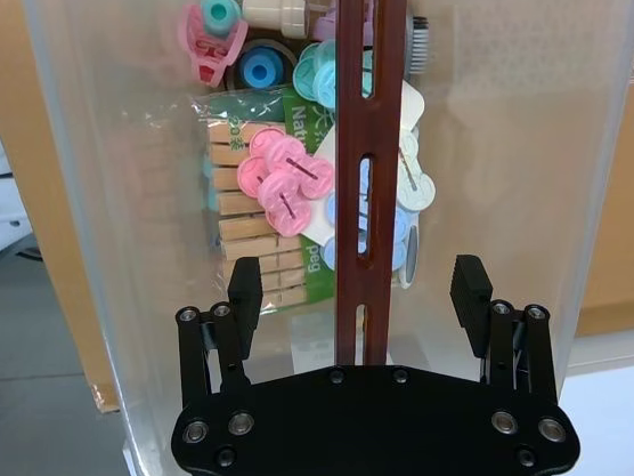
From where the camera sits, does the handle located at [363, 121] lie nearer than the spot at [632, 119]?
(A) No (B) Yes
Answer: B
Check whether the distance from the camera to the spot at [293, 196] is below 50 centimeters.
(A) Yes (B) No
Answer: A
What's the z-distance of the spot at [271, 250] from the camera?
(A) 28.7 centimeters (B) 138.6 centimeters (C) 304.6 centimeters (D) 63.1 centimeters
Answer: A
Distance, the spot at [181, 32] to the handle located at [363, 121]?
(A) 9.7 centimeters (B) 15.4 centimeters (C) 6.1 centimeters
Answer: B
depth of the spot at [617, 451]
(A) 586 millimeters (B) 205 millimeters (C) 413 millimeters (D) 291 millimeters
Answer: C
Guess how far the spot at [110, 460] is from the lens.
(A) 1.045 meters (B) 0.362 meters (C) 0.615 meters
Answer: A
